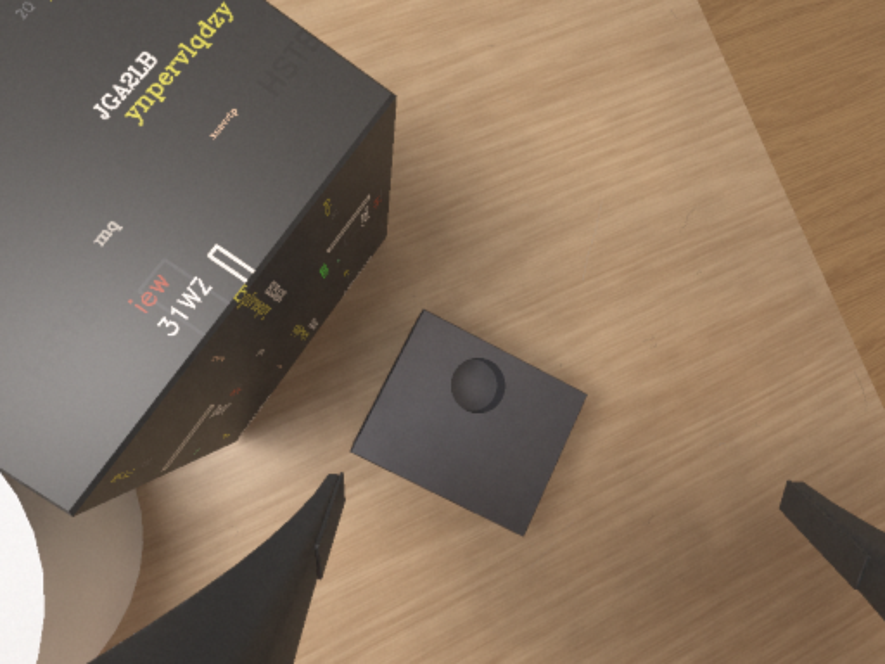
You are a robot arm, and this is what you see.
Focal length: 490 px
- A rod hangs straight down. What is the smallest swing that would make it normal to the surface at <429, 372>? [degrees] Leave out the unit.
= 0
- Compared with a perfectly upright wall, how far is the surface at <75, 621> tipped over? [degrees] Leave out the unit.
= 0
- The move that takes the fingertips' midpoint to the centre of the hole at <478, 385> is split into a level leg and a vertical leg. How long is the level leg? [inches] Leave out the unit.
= 1.0
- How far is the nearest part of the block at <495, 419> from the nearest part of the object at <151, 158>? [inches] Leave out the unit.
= 1.0
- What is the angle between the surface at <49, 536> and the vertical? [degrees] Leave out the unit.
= 0
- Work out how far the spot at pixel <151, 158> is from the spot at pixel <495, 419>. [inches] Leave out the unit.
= 4.5
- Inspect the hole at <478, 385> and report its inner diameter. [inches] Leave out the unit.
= 0.7
